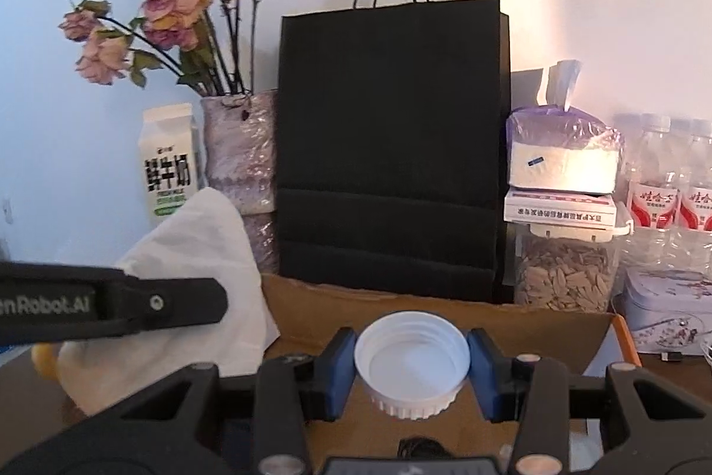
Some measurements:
Of the seed jar at 564,276 and the white screw cap at 412,361, the one in front from the camera's view is the white screw cap.
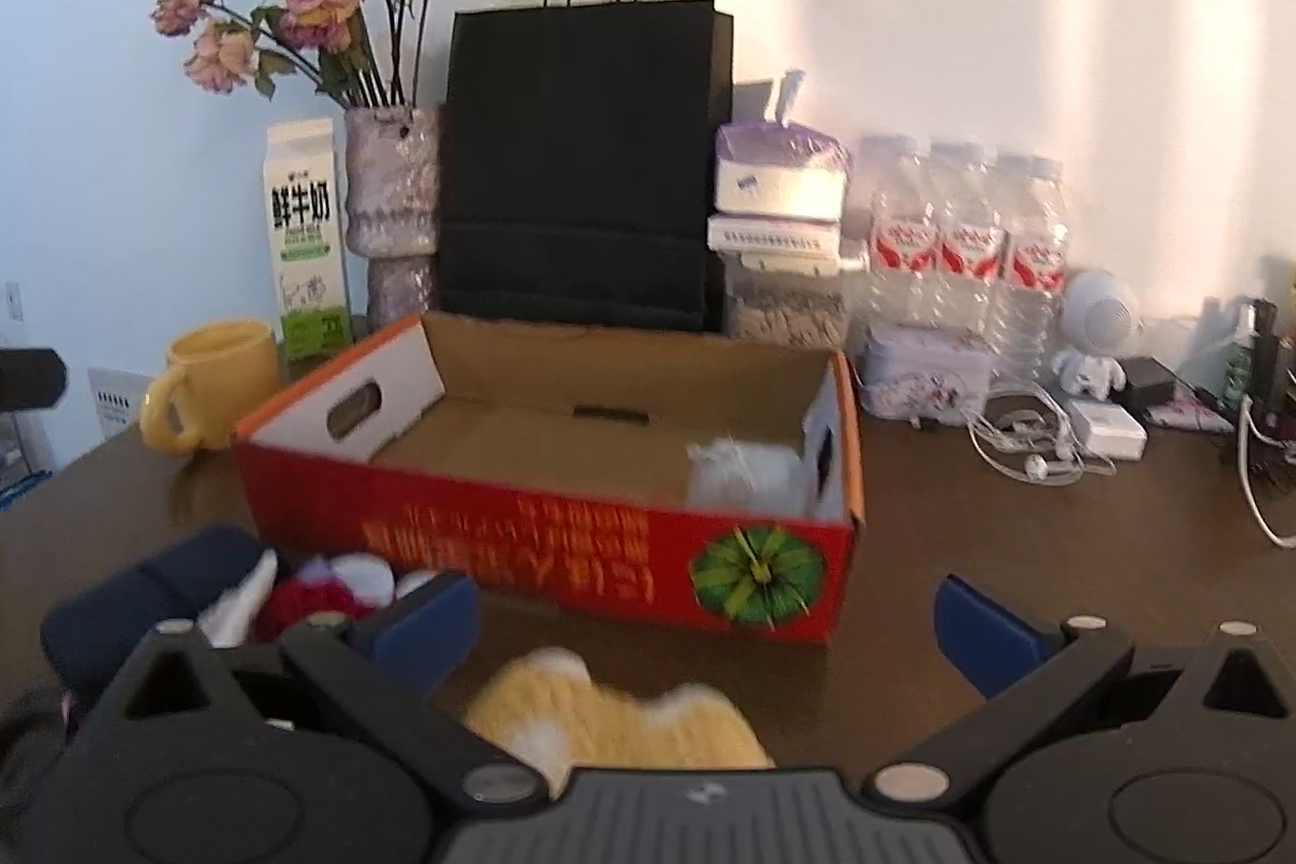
Of the open red cardboard box at 553,531 and the tin at 929,375, the one in front from the camera's view is the open red cardboard box.
